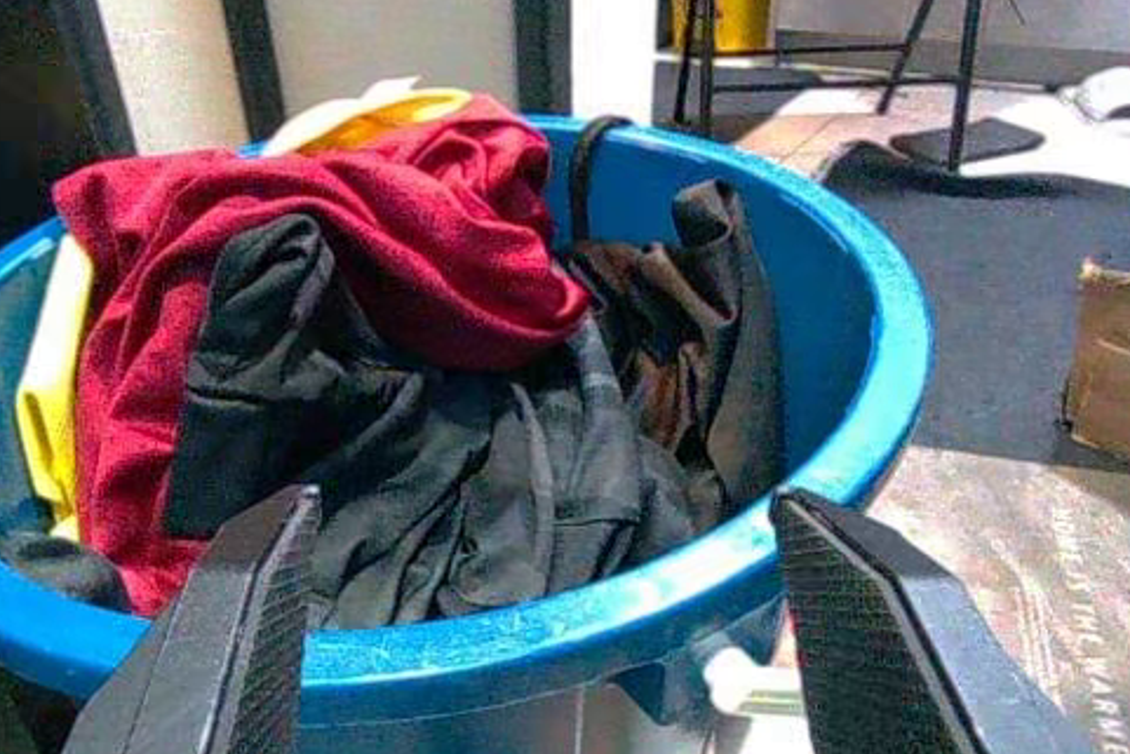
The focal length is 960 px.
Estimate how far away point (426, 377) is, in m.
0.36
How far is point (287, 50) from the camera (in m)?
0.95
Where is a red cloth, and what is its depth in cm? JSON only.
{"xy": [433, 217], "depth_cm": 31.8}
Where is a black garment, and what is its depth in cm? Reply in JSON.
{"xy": [480, 492], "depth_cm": 35.3}
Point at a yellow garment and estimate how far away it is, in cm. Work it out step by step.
Pixel: (45, 386)
Endpoints: (45, 500), (59, 242)
Size in the image = √((59 - 45)² + (500 - 242)²) = 258 px
Real size ≈ 9.4 cm
Distance from the camera = focal length · real size / size in the image = 960 · 9.4 / 258 = 35.0 cm
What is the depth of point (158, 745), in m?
0.07
